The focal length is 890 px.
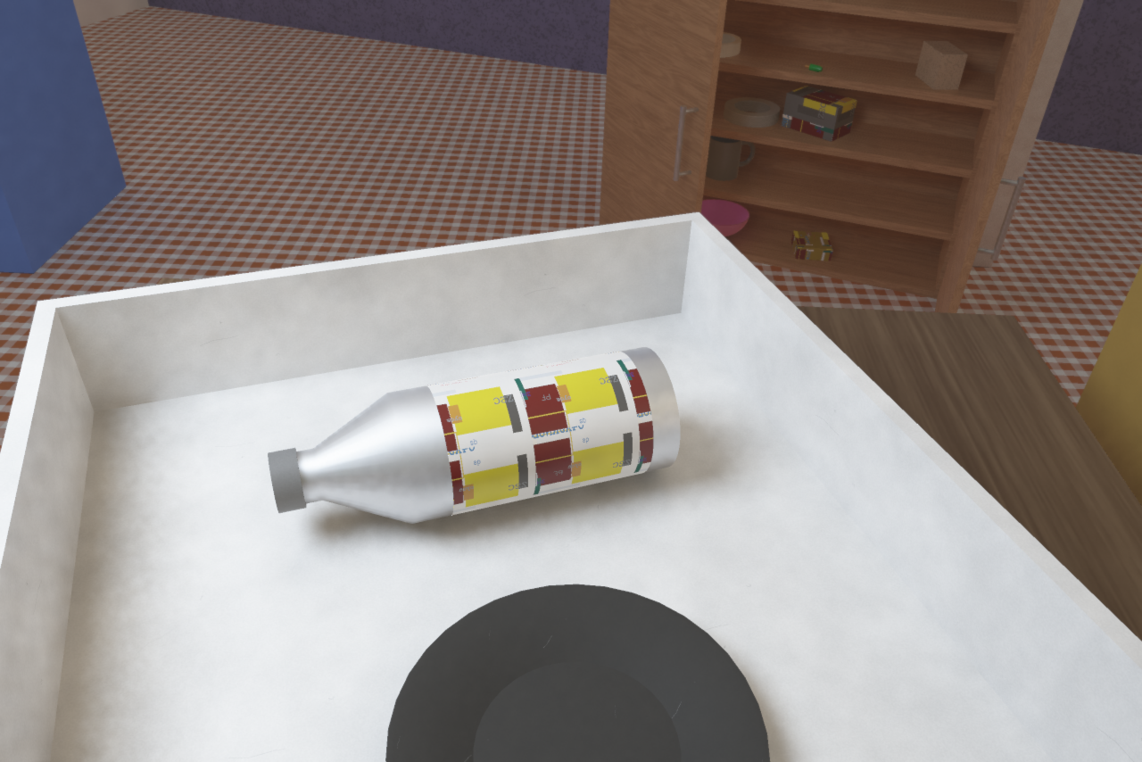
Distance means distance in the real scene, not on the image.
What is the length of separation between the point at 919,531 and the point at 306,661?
0.937 ft

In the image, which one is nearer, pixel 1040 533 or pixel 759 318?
pixel 1040 533

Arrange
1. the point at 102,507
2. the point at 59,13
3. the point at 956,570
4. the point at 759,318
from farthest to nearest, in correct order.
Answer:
the point at 59,13 → the point at 759,318 → the point at 102,507 → the point at 956,570

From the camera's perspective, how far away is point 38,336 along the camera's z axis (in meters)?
0.46

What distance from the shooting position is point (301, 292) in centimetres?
52.6

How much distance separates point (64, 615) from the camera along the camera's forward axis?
40.2 cm

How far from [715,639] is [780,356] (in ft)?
0.58

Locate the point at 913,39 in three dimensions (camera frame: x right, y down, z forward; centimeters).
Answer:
(67.8, -67.6, 176.8)

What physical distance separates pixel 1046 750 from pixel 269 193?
2136mm

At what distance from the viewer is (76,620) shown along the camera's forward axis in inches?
15.97

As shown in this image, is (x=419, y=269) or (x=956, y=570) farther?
(x=419, y=269)

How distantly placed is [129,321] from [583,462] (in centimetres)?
27.1

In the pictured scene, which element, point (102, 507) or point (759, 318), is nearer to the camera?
point (102, 507)

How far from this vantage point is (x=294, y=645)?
398 mm

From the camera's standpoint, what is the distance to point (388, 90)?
9.230 feet

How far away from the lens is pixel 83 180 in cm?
200.4

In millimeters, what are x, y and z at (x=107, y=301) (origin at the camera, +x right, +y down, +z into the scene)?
(-255, -44, 491)

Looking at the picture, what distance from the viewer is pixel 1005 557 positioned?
0.37 metres

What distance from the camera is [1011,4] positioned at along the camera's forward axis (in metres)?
1.66

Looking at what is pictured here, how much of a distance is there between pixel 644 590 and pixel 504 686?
86 millimetres

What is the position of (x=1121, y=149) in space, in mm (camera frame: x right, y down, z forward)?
(1575, -662, 2552)

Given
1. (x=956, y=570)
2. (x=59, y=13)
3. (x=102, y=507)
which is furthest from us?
(x=59, y=13)

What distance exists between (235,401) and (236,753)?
0.24 metres
